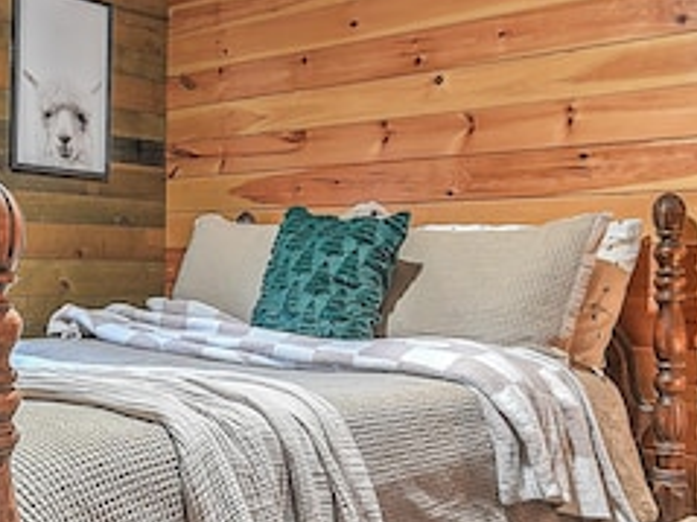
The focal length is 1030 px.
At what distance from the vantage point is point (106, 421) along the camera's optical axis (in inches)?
56.7

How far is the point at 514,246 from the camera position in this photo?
9.00ft

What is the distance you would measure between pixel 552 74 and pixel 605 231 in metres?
0.58

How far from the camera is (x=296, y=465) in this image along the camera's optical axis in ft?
5.17

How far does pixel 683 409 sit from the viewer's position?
2.85 metres

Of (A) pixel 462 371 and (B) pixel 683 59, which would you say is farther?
(B) pixel 683 59

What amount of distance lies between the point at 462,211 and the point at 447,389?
1.20 m

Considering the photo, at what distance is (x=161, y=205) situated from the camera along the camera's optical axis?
4.00 metres

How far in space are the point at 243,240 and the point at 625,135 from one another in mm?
1138

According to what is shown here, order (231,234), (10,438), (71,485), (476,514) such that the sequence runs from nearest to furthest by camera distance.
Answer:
(10,438), (71,485), (476,514), (231,234)

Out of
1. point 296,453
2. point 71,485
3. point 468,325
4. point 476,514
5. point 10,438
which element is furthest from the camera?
point 468,325

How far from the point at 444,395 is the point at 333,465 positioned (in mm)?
502

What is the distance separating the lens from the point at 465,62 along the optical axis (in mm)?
3263

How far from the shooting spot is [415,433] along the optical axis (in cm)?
192

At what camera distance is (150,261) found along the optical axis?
3946mm

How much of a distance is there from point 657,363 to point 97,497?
1912 millimetres

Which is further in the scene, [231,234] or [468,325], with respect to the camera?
[231,234]

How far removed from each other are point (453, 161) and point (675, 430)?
40.1 inches

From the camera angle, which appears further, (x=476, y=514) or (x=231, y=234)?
(x=231, y=234)

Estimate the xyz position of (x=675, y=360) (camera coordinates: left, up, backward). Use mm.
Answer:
(-810, -256, -2788)

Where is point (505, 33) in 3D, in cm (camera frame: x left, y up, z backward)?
(-45, 67, -319)

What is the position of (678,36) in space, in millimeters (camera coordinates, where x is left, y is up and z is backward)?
(-840, 584, -2898)

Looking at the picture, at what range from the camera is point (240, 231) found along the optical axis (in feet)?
10.8
